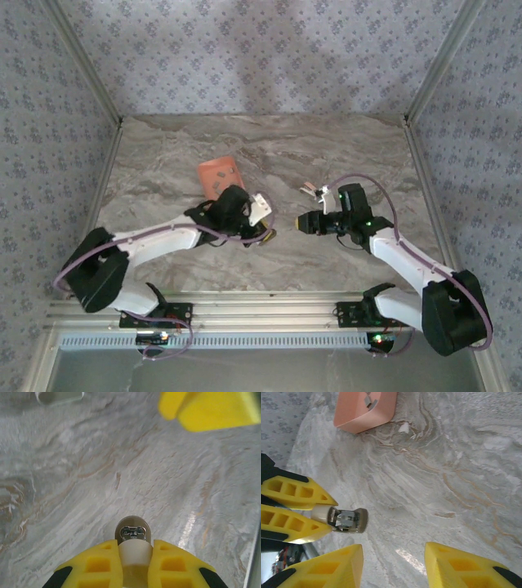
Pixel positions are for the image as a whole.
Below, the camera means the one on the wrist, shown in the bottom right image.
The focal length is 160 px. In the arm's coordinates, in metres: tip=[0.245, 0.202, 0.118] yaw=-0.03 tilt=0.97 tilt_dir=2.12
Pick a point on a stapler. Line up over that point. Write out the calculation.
Stapler: at (347, 519)
Spot straight below the gripper: (454, 546)
Gap right in the picture ≈ -0.074 m
Gap up in the picture ≈ 0.028 m
Picture right, in the arm's axes = (cos(yaw), sin(yaw)) = (cos(-0.03), sin(-0.03)) = (1.000, -0.030)
Picture up, in the arm's axes = (-sin(yaw), cos(yaw)) = (0.030, 1.000)
Move = gap right × picture right + gap up × picture up = -0.074 × (1.000, -0.030) + 0.028 × (0.030, 1.000) = (-0.073, 0.030) m
New position = tip + move = (0.245, 0.202) + (-0.073, 0.030) = (0.172, 0.232) m
Distance to move = √((-0.073)² + 0.030²) = 0.079 m
Lined up before moving (within 0.02 m)? 0.079 ≥ 0.02, so no
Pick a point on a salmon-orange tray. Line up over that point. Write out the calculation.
Salmon-orange tray: at (363, 416)
Spot straight below the gripper: (454, 546)
Gap right in the picture ≈ -0.100 m
Gap up in the picture ≈ 0.198 m
Picture right, in the arm's axes = (cos(yaw), sin(yaw)) = (cos(-0.03), sin(-0.03)) = (1.000, -0.030)
Picture up, in the arm's axes = (-sin(yaw), cos(yaw)) = (0.030, 1.000)
Move = gap right × picture right + gap up × picture up = -0.100 × (1.000, -0.030) + 0.198 × (0.030, 1.000) = (-0.094, 0.201) m
New position = tip + move = (0.245, 0.202) + (-0.094, 0.201) = (0.151, 0.403) m
Distance to move = √((-0.094)² + 0.201²) = 0.222 m
Lined up before moving (within 0.02 m)? 0.222 ≥ 0.02, so no
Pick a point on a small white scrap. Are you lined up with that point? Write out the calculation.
Small white scrap: at (403, 428)
Spot straight below the gripper: (454, 546)
Gap right in the picture ≈ -0.051 m
Gap up in the picture ≈ 0.177 m
Picture right, in the arm's axes = (cos(yaw), sin(yaw)) = (cos(-0.03), sin(-0.03)) = (1.000, -0.030)
Picture up, in the arm's axes = (-sin(yaw), cos(yaw)) = (0.030, 1.000)
Move = gap right × picture right + gap up × picture up = -0.051 × (1.000, -0.030) + 0.177 × (0.030, 1.000) = (-0.046, 0.179) m
New position = tip + move = (0.245, 0.202) + (-0.046, 0.179) = (0.199, 0.381) m
Distance to move = √((-0.046)² + 0.179²) = 0.185 m
Lined up (within 0.02 m)? 0.185 ≥ 0.02, so no
